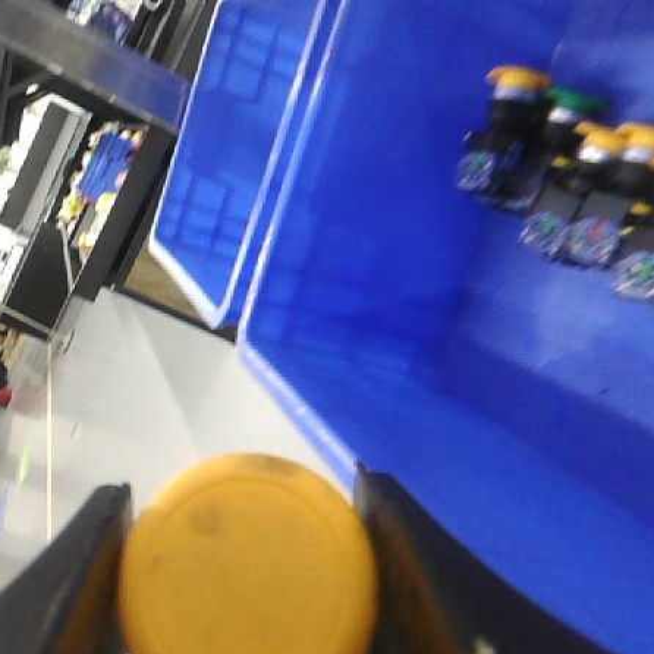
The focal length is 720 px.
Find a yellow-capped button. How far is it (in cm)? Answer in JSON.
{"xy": [250, 600], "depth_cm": 10.1}
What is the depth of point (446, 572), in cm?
8.3
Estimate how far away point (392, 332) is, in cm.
54.2
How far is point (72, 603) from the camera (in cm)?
8.0
